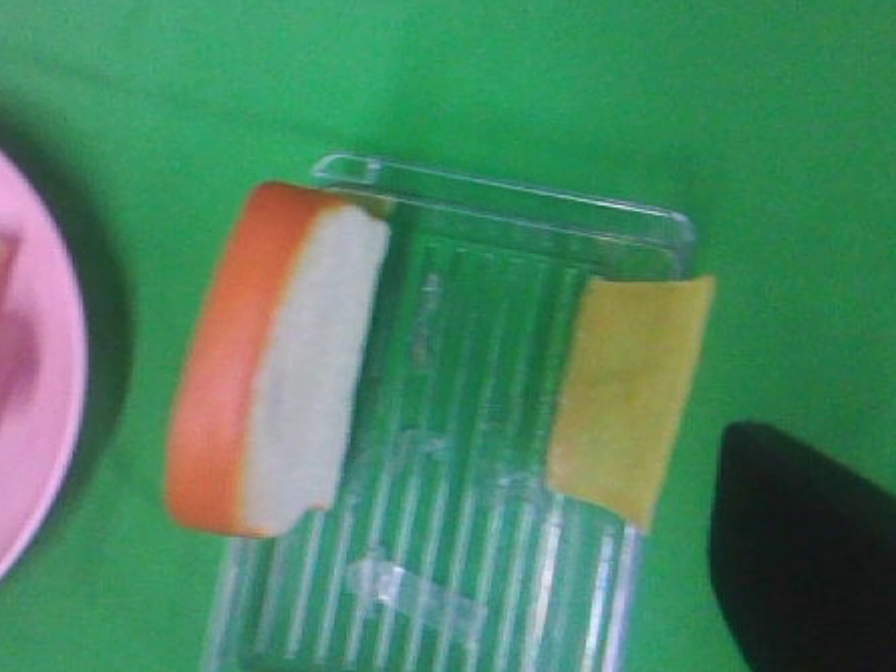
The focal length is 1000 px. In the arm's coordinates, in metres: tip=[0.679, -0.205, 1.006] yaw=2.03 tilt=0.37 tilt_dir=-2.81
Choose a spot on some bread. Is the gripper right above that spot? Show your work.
Bread: pixel (284, 357)
Spot straight below the gripper: (285, 369)
Offset right in the picture ≈ 0.000 m
Offset up in the picture ≈ 0.004 m
Picture right, in the arm's axes = (cos(yaw), sin(yaw)) = (cos(2.03), sin(2.03)) = (-0.443, 0.896)
Picture up, in the arm's axes = (-sin(yaw), cos(yaw)) = (-0.896, -0.443)
Move = offset right · picture right + offset up · picture up = 0.000 · (-0.443, 0.896) + 0.004 · (-0.896, -0.443) = (-0.004, -0.002) m
Goal = tip + move = (0.679, -0.205) + (-0.004, -0.002) = (0.675, -0.207) m
Distance to move = √((-0.004)² + (-0.002)²) = 0.004 m
Lined up (within 0.02 m)? 0.004 < 0.02, so yes
